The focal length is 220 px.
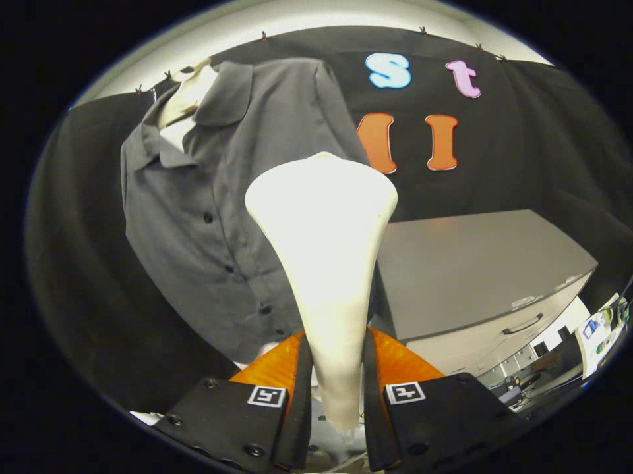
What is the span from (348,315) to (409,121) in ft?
3.379

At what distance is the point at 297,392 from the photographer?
0.226ft

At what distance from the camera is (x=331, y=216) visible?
0.130 m

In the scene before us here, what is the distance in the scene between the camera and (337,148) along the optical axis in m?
0.276

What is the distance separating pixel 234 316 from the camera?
0.409 m

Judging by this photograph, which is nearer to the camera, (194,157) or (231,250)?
(194,157)

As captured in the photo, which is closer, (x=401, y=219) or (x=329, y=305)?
(x=329, y=305)

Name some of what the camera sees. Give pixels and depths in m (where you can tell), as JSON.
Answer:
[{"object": "drawer handle", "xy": [522, 324]}, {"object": "white garment steamer", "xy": [323, 263], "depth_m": 0.125}, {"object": "pale mannequin torso", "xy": [189, 95]}, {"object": "screen", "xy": [601, 329]}, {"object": "grey cabinet", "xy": [476, 263], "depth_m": 0.353}, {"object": "dark grey button-up shirt", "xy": [212, 217], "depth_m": 0.315}]

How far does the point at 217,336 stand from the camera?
0.433 meters

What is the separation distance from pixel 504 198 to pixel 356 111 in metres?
1.038

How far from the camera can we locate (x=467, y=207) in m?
1.006

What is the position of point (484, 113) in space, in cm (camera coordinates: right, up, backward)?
(85.3, 77.8, -68.1)

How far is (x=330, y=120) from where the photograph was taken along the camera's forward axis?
0.851 ft

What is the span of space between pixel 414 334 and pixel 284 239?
0.246m

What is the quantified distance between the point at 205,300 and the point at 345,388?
1.241 feet

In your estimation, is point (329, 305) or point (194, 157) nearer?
point (329, 305)

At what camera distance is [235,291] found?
1.252ft

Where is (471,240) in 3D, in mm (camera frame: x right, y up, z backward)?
(369, -6, -424)
